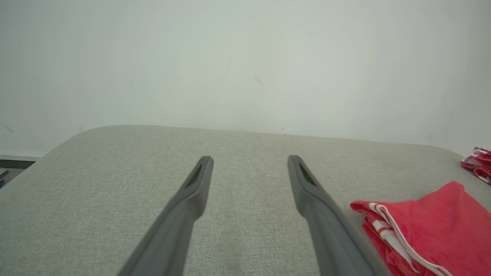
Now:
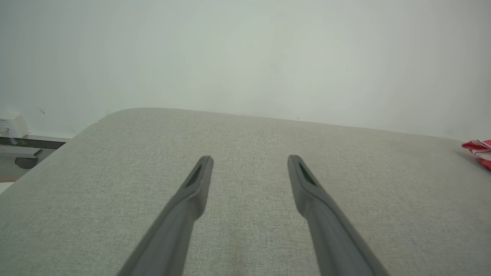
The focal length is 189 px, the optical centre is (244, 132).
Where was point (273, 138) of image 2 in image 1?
[257, 151]
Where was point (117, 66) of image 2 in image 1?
[89, 77]
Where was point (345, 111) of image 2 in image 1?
[329, 115]
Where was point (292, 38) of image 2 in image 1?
[273, 44]
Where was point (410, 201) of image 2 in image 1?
hidden
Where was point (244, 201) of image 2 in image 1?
[225, 231]
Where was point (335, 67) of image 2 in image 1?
[317, 72]
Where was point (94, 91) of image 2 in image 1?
[65, 105]
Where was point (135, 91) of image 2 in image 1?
[110, 103]
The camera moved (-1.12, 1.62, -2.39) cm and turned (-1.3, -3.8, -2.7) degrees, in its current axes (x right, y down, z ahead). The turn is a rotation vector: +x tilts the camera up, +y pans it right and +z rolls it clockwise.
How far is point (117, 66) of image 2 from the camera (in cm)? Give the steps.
Same point in image 1: (89, 77)
Lens distortion: too large to triangulate
Depth ≈ 66.7 cm
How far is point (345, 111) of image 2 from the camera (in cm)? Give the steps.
Same point in image 1: (329, 115)
Lens distortion: small
With the camera's turn undone = (329, 115) rotated by (1.3, 3.8, 2.7) degrees = (346, 115)
Shift in y = 115 - 111 = 4 px, too small to triangulate
Depth ≈ 77.3 cm
